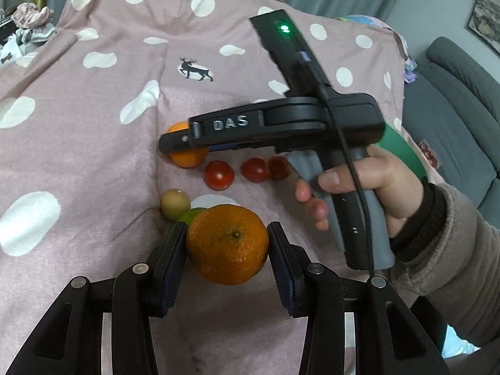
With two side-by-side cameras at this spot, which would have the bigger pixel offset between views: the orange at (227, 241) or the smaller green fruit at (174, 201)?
the orange
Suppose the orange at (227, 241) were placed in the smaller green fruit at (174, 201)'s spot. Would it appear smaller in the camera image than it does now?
yes
